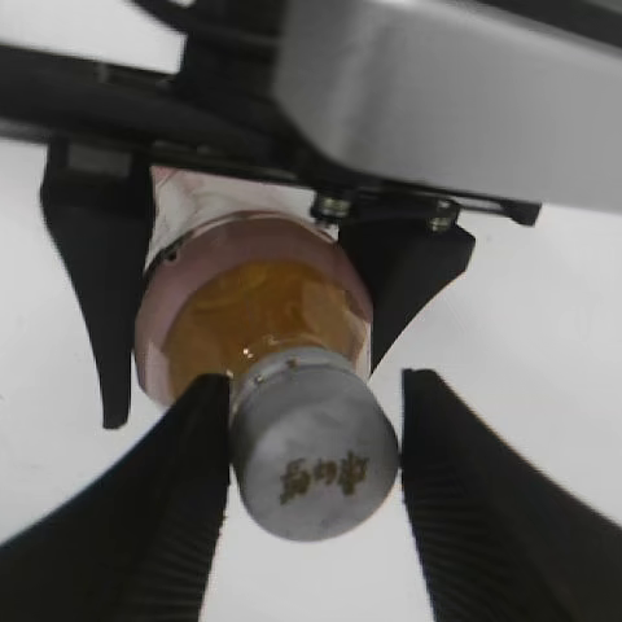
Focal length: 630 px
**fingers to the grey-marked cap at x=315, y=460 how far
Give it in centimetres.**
~1.9 centimetres

